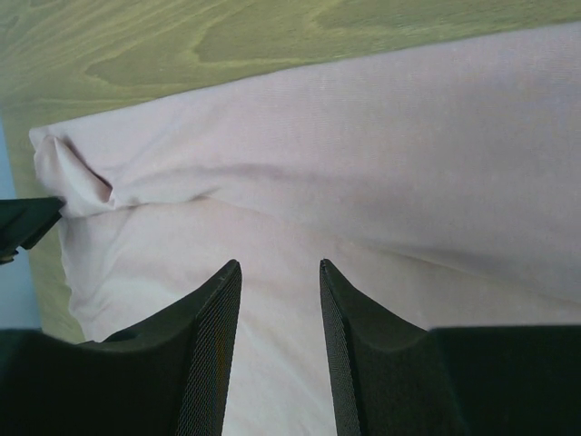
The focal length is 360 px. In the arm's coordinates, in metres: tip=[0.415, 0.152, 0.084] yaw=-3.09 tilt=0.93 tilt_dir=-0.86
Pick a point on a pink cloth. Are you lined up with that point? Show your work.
Pink cloth: pixel (434, 154)
Where the gripper would land, going straight down: (356, 237)
Offset right in the image: about 0.040 m
Offset up in the image: about 0.046 m
Image right, in the arm's axes = (cos(yaw), sin(yaw)) = (cos(-3.09), sin(-3.09)) = (-0.999, -0.052)
Image up, in the arm's axes = (-sin(yaw), cos(yaw)) = (0.052, -0.999)
Move = offset right * image right + offset up * image up = 0.040 * (-0.999, -0.052) + 0.046 * (0.052, -0.999) = (-0.038, -0.048) m
Goal = tip + move = (0.415, 0.152) + (-0.038, -0.048) = (0.377, 0.104) m
Length of the move = sqrt((-0.038)^2 + (-0.048)^2) = 0.061 m
Lined up (within 0.02 m)? 0.061 >= 0.02, so no
